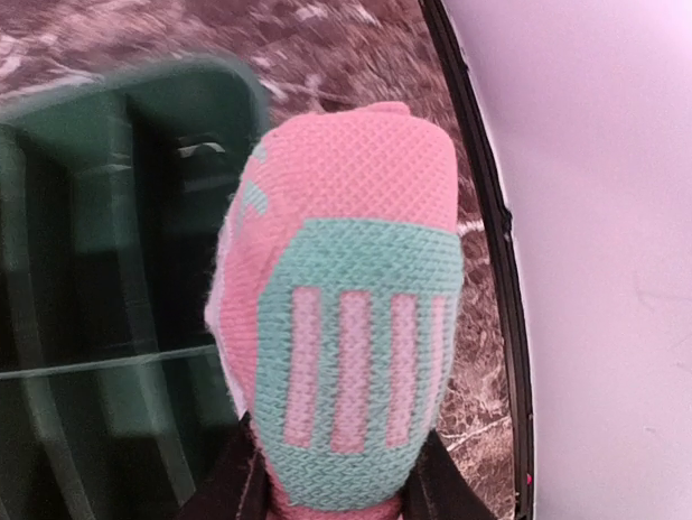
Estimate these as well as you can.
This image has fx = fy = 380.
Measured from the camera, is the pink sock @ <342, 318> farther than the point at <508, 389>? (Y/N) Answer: N
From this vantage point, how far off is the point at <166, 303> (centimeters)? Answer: 22.4cm
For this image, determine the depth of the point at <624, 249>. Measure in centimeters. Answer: 25.8cm
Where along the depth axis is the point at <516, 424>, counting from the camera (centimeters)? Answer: 32.7cm
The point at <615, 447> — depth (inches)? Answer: 10.7in
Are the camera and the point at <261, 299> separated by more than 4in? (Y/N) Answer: N
